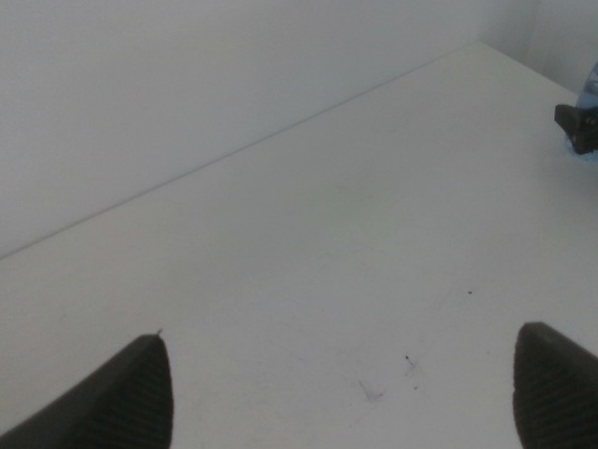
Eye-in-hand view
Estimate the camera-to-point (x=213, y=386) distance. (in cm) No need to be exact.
52 centimetres.
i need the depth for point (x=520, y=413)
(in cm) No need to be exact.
11 centimetres.
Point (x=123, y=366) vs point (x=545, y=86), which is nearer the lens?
Point (x=123, y=366).
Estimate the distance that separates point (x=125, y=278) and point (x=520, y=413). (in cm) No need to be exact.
55 centimetres.
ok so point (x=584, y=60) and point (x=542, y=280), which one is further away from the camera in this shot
Point (x=584, y=60).
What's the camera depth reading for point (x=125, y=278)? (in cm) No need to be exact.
61 centimetres.
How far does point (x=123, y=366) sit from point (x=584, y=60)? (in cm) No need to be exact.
102 centimetres.
